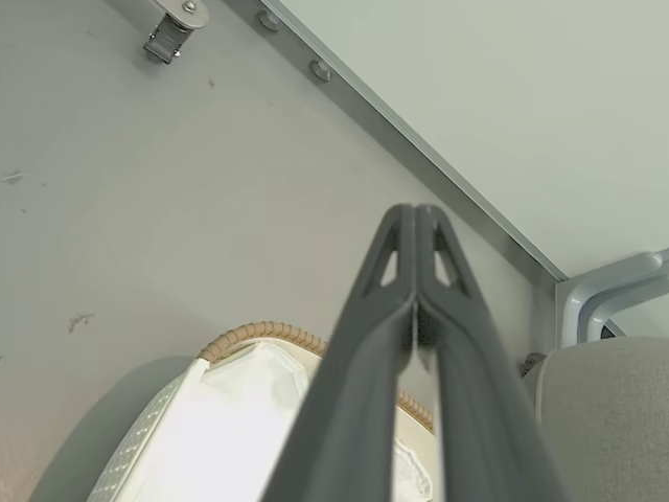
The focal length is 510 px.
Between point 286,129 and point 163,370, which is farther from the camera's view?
point 286,129

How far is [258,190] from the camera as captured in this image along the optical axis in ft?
2.01

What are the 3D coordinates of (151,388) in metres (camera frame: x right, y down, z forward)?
(-0.159, 0.119, 0.483)

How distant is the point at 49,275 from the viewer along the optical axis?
18.11 inches

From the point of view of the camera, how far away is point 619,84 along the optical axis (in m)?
0.56

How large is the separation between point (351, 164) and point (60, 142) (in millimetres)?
362

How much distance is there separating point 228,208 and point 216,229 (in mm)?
30

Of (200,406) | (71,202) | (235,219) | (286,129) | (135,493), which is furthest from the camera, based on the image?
(286,129)

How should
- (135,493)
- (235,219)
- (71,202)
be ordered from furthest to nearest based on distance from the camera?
(235,219), (71,202), (135,493)

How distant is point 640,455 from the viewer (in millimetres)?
495

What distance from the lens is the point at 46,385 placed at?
0.44m

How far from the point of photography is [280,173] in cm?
64.0

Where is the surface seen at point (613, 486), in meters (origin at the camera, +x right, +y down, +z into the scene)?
(0.278, 0.237, 0.500)

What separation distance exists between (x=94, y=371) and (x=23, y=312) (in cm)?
7.4

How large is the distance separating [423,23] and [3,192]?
0.46m

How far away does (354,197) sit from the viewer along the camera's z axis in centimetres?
70.5

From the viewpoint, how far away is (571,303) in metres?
0.83

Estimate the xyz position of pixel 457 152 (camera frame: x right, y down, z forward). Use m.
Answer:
(0.179, -0.144, 0.719)

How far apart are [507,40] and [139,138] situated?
0.43m

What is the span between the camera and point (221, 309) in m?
0.54

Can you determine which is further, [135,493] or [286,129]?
[286,129]

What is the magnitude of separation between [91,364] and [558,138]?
0.59 meters
